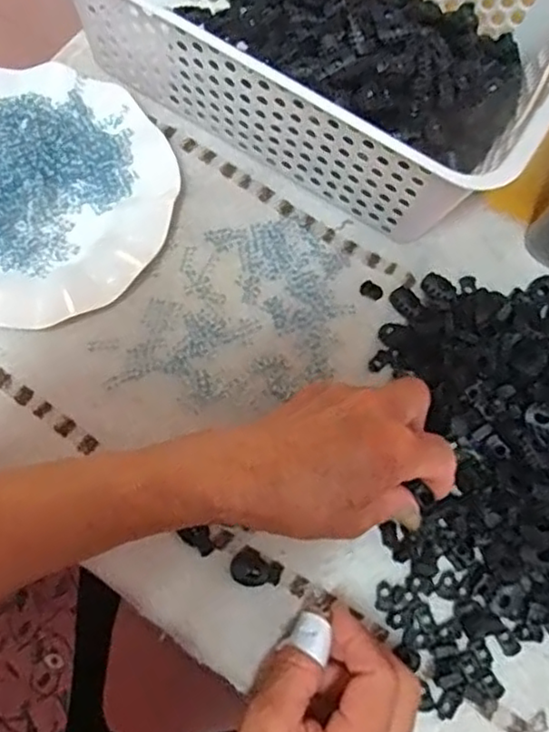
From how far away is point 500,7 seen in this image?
0.455m

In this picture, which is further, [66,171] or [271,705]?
[66,171]

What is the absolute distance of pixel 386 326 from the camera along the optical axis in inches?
16.86

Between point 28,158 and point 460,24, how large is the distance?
1.007 feet

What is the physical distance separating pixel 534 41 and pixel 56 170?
34.1 centimetres

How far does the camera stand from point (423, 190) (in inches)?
14.62

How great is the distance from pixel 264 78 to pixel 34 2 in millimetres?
1187

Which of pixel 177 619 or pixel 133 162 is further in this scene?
pixel 133 162

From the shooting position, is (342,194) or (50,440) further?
(342,194)

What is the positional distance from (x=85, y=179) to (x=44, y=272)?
69mm

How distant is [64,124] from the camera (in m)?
0.416

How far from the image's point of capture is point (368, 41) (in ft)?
1.420

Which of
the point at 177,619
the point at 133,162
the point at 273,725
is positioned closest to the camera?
the point at 273,725

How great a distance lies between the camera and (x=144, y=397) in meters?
0.404

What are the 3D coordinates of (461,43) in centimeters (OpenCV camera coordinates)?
(12.7, -22.0, 43.7)

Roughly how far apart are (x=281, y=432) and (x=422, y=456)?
0.070 m

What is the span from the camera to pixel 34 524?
1.051 ft

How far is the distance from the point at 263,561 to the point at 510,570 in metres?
0.139

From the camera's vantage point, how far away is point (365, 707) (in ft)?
1.061

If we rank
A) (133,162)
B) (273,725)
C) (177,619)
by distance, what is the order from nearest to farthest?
(273,725) → (177,619) → (133,162)

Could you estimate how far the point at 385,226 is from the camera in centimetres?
43.1

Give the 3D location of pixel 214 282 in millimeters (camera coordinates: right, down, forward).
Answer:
(-40, -55, 425)

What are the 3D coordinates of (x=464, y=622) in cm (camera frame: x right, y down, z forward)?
(10.5, 14.2, 39.0)
